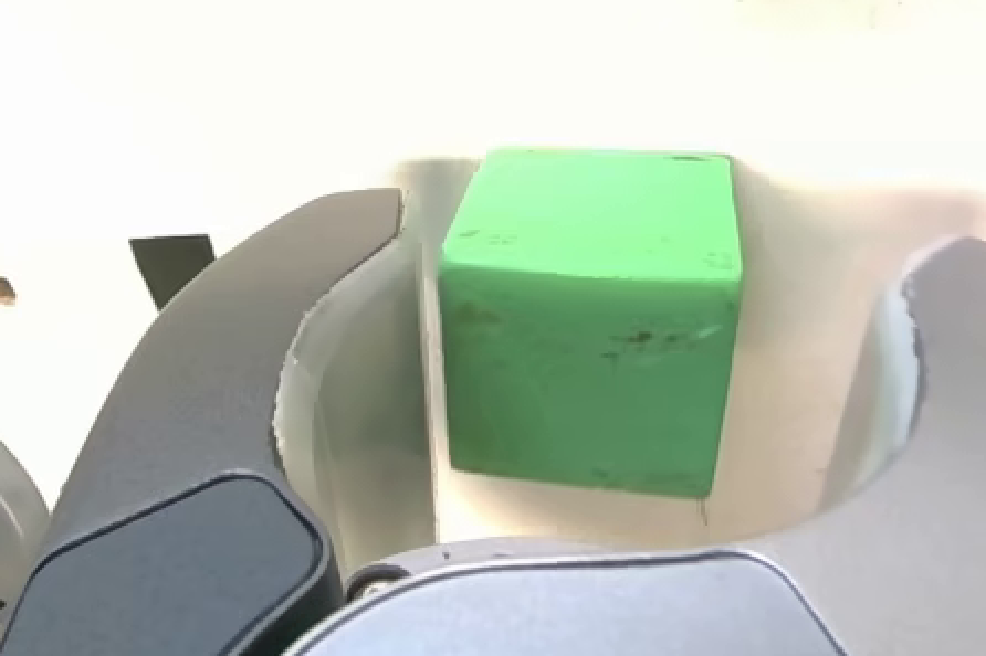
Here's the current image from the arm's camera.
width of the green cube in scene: 3.5 cm
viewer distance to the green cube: 10.3 cm
